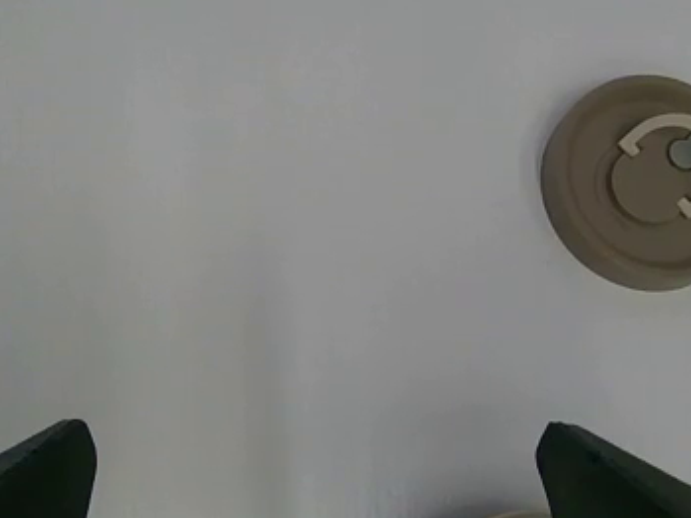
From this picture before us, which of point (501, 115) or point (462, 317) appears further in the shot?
point (501, 115)

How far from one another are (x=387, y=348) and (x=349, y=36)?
170mm

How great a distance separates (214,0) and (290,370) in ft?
0.660

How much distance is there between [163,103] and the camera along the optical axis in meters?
0.400

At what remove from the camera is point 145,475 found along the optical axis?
1.127 ft

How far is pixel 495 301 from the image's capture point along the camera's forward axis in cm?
39.2

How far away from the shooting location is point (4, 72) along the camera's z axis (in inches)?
15.55

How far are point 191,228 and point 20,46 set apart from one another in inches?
5.11

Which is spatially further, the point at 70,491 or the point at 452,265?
the point at 452,265

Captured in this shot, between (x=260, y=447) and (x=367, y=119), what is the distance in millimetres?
178

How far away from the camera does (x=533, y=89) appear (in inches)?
16.96

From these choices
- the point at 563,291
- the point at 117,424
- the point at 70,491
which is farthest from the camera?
the point at 563,291

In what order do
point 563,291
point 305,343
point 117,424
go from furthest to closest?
point 563,291
point 305,343
point 117,424

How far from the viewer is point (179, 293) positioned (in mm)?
372

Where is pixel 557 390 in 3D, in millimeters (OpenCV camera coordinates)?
(106, 66, 382)

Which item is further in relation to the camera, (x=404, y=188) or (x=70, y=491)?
(x=404, y=188)

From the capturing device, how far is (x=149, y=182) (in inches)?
15.22

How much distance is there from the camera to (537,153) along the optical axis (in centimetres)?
42.0

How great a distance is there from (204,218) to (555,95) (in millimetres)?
201

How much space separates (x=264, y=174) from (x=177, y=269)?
2.59 inches

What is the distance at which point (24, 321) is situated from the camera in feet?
1.174

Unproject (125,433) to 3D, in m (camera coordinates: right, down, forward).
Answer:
(-0.102, 0.081, 0.348)

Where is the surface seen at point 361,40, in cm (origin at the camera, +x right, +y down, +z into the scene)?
(0.8, -11.5, 42.6)
